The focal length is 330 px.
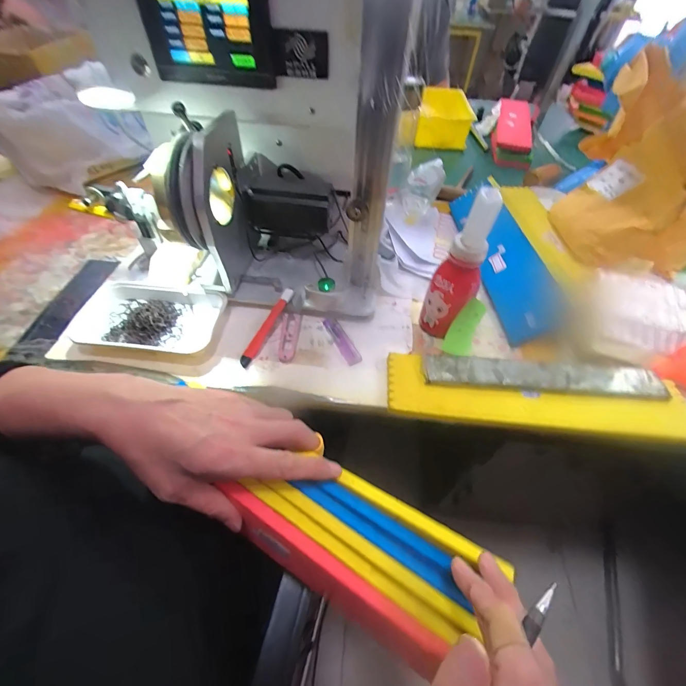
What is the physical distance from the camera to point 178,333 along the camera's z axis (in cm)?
43.8

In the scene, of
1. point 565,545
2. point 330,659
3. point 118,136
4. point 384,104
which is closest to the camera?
point 384,104

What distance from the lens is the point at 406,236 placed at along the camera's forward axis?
2.017 ft

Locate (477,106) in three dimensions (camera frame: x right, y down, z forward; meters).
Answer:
(0.408, -0.716, 1.006)

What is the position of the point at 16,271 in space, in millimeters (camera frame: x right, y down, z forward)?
(-487, -107, 495)

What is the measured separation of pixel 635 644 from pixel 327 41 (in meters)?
1.252

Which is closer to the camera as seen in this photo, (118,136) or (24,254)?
(24,254)

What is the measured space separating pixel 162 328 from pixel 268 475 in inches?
10.49

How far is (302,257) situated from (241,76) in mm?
227

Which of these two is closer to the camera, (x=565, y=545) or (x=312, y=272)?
(x=312, y=272)

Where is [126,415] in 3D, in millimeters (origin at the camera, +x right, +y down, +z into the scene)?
(-166, 56, 254)

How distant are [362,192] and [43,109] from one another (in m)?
0.578

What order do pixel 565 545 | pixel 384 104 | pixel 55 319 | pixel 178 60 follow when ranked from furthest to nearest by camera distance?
pixel 565 545 → pixel 55 319 → pixel 178 60 → pixel 384 104

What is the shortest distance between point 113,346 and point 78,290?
5.94 inches

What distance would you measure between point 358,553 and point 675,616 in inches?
36.99

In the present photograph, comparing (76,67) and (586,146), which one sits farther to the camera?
(76,67)

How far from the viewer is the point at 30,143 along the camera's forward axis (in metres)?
0.598

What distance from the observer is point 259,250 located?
0.524 meters

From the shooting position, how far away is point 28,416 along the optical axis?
255mm

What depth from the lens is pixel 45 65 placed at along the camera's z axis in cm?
71.9

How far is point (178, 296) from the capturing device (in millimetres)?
460

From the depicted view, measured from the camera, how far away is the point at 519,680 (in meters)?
0.170

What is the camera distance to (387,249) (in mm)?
521
